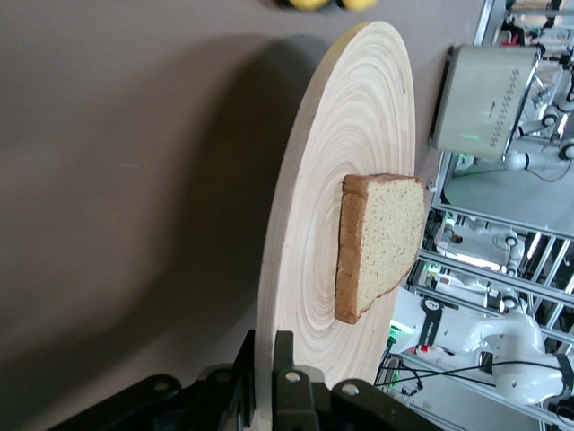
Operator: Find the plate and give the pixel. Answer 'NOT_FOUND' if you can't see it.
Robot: (332, 180)
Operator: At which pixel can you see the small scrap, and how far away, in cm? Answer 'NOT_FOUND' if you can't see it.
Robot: NOT_FOUND
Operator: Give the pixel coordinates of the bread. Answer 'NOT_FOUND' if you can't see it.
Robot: (380, 242)
